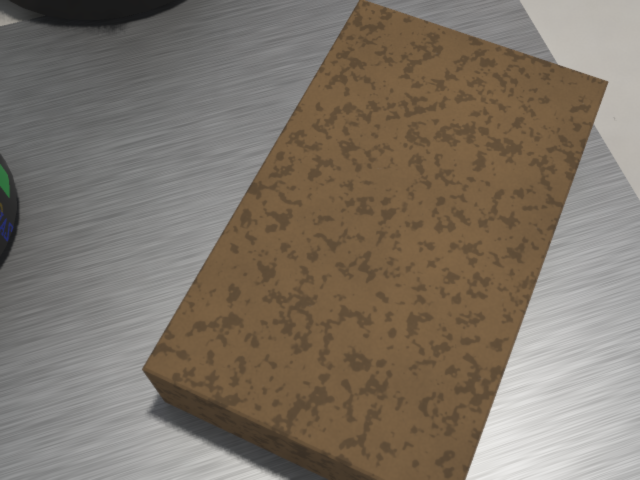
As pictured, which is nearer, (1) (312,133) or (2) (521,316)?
(2) (521,316)

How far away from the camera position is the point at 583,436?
24.3 centimetres

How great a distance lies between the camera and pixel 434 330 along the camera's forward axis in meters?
0.22

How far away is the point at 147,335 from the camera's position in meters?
0.26

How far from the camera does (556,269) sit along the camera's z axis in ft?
0.89

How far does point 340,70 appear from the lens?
0.27 m

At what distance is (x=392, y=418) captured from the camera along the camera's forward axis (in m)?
0.21

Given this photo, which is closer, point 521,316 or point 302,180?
point 521,316

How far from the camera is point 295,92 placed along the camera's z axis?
0.31 meters

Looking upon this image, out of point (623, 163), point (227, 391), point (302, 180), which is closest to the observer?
point (227, 391)

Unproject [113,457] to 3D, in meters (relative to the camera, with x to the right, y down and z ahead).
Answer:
(-0.067, 0.070, 0.241)

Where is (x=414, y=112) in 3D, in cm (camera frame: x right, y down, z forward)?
(3.3, -4.4, 25.8)

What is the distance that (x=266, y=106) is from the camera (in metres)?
0.30

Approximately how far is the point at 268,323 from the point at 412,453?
0.183ft

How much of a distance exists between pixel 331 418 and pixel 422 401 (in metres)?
0.03

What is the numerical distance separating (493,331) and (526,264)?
0.03 m

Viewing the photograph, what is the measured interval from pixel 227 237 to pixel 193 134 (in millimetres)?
78

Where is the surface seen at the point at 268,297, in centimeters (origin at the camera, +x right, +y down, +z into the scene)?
(-1.6, 1.7, 22.7)

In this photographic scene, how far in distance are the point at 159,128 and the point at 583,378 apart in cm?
18.5

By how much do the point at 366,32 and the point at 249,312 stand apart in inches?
4.59

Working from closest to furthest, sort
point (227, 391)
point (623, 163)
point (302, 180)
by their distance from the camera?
point (227, 391)
point (302, 180)
point (623, 163)

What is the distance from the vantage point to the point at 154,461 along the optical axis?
24.0cm
